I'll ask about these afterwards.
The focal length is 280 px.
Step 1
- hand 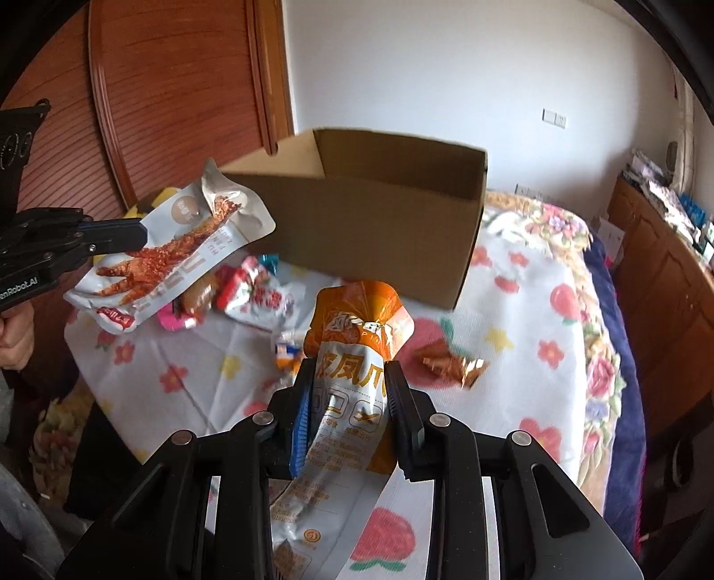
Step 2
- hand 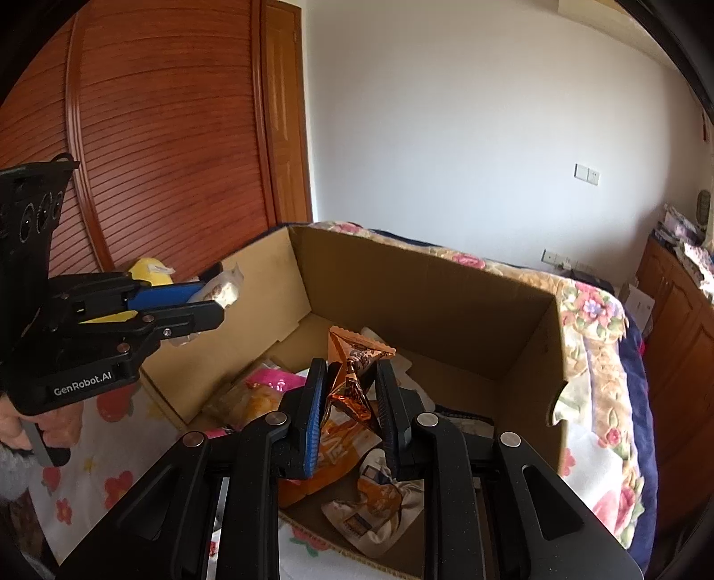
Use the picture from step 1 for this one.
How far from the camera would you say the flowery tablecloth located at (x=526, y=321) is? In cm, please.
25.7
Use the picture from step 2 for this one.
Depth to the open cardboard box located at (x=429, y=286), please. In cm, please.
26.0
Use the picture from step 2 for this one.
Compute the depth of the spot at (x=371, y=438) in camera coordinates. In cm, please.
20.7
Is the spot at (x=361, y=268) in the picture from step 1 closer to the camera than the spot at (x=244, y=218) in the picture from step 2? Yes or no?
Yes
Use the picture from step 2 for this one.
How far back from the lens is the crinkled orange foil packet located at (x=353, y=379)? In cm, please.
10.7
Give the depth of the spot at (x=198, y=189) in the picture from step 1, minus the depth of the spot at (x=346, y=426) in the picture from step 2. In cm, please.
-7.5
